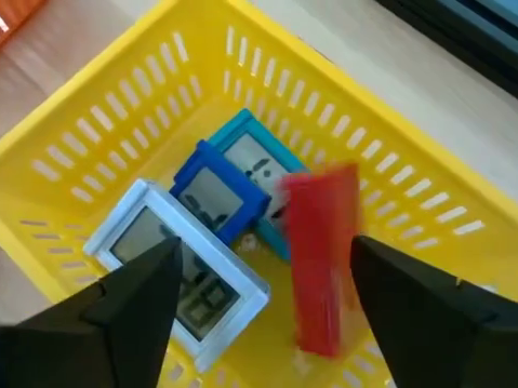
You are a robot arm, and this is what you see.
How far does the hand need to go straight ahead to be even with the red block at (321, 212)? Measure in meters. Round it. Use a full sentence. The axial distance from the jaws to the red block at (321, 212) is 0.01 m.
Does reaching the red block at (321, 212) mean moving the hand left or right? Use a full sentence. With the gripper as reference, the red block at (321, 212) sits to the right.
